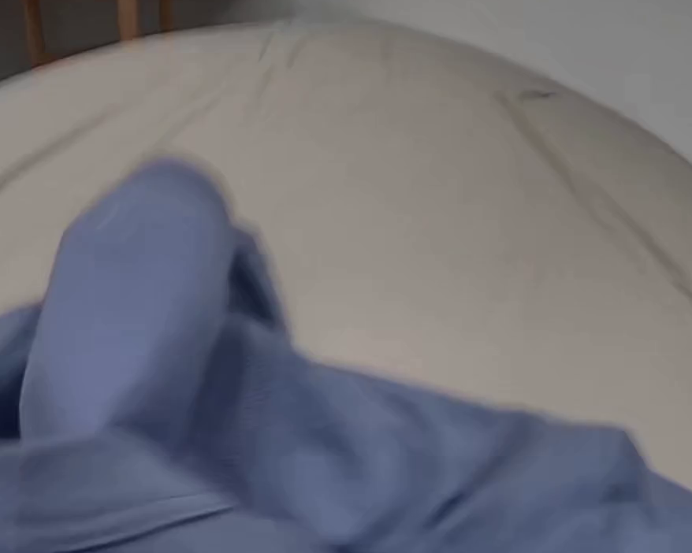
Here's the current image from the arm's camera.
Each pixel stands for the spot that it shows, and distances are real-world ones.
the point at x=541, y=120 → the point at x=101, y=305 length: 63.1 cm
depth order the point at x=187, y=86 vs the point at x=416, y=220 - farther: The point at x=187, y=86
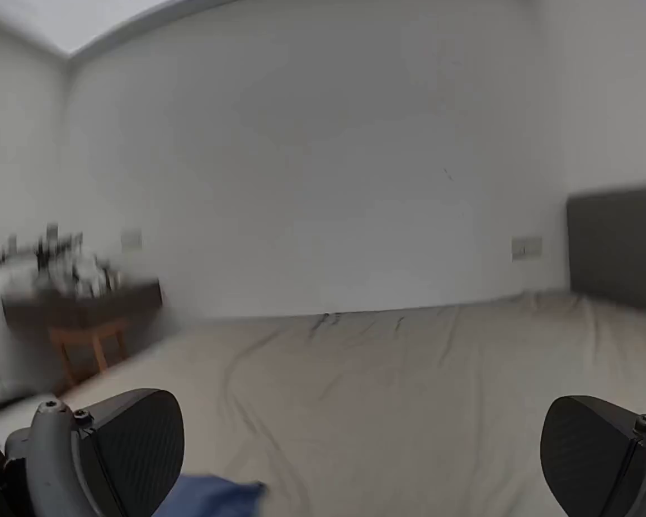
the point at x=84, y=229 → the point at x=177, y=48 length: 130.7 cm
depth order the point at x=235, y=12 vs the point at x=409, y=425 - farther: The point at x=235, y=12
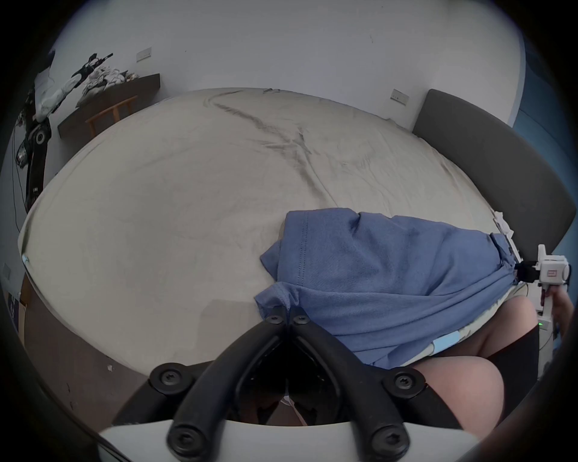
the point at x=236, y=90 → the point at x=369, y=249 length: 122.7 cm
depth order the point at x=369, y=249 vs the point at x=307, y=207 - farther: The point at x=307, y=207
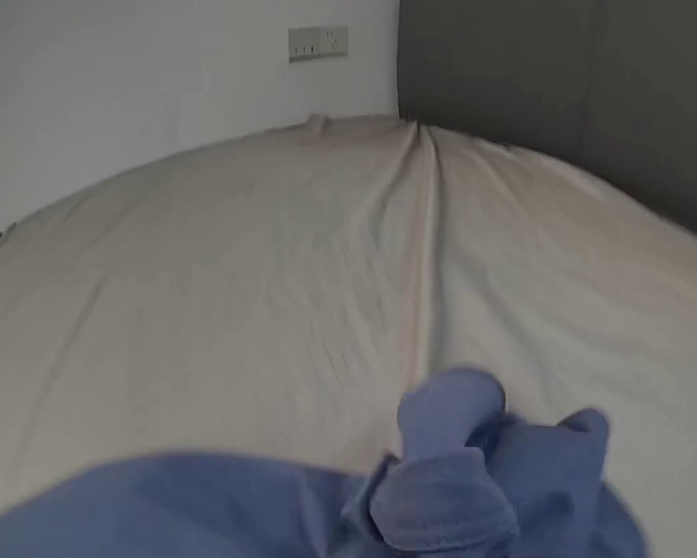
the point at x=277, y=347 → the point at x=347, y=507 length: 14.5 cm
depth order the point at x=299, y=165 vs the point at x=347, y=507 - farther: The point at x=299, y=165
